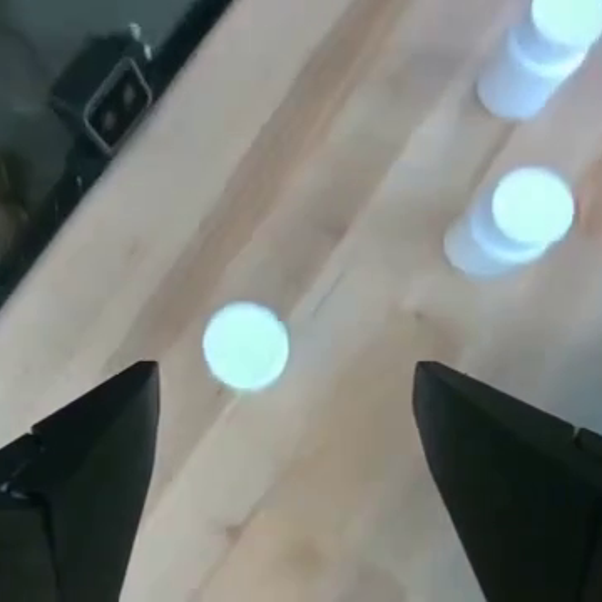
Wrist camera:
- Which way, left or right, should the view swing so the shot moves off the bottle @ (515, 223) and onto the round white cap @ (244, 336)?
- Left.
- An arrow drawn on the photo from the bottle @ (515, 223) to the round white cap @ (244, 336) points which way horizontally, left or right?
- Left.
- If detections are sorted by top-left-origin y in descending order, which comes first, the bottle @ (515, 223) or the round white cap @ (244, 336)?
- The round white cap.
